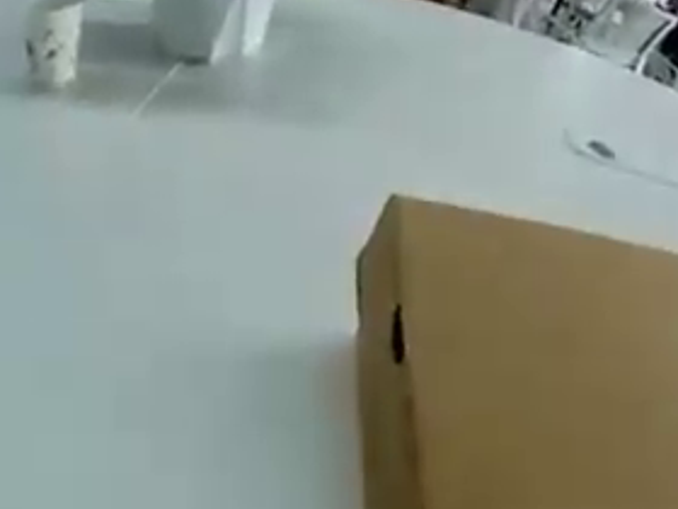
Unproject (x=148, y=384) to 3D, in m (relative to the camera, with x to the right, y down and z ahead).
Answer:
(-0.095, 0.058, 0.232)

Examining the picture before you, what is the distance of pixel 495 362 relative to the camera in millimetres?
145

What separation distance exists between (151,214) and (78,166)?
0.312 feet

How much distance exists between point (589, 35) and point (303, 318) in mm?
2517

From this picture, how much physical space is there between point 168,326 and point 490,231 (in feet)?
0.562

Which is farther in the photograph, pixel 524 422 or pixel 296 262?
pixel 296 262

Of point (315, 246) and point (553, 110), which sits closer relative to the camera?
point (315, 246)

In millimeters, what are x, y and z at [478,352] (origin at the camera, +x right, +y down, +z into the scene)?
(41, 29, 147)

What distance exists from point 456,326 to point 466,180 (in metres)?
0.288

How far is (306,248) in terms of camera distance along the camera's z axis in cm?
32.2

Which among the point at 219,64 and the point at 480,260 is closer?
the point at 480,260

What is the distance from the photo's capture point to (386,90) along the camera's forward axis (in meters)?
0.539

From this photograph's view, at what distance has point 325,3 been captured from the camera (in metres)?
0.802

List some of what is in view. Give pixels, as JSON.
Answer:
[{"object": "paper cup", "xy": [56, 39]}]

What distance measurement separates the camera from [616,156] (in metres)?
0.547

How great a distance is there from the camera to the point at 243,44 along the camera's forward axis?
538 mm

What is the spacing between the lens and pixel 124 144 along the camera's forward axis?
38.6cm

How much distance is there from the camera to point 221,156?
388 millimetres
